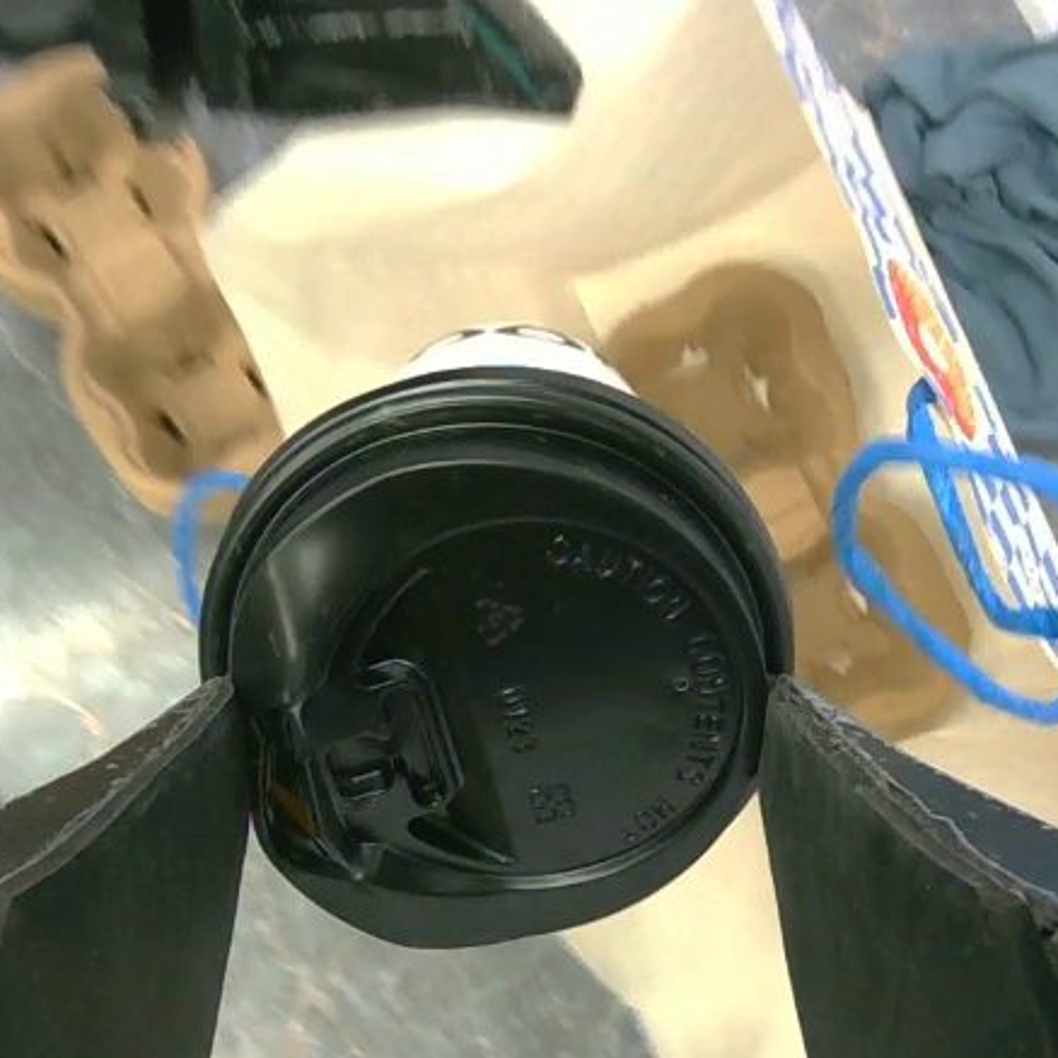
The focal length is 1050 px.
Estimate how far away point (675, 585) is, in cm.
13.6
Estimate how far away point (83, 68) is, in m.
0.465
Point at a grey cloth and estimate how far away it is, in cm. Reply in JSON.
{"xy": [1054, 170], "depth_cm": 54.7}
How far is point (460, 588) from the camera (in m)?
0.135
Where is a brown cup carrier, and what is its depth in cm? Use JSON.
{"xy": [78, 199], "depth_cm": 49.5}
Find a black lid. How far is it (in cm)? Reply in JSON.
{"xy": [498, 634], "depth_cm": 13.8}
